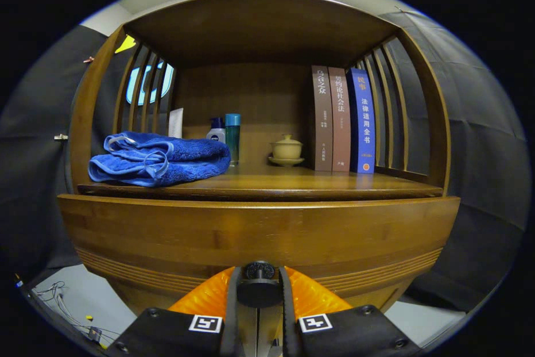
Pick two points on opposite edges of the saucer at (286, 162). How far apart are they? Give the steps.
True size ≈ 7.0 cm
Edges: (270, 161), (300, 162)
Size in the image = √((300 - 270)² + (162 - 161)²) = 30 px
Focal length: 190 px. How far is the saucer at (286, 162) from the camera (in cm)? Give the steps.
Depth = focal length × true size / size in the image = 190 × 7.0 / 30 = 44.3 cm
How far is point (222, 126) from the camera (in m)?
0.430
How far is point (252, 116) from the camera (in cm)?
47.4
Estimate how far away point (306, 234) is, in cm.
15.1
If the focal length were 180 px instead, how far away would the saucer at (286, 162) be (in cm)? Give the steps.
Depth = focal length × true size / size in the image = 180 × 7.0 / 30 = 42.0 cm
